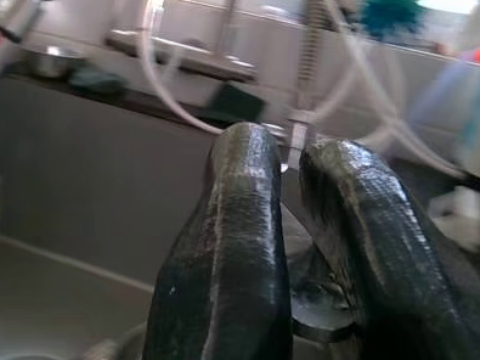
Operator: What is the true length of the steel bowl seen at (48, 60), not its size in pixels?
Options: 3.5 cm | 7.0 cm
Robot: 7.0 cm
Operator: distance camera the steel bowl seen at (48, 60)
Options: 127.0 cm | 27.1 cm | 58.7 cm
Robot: 58.7 cm
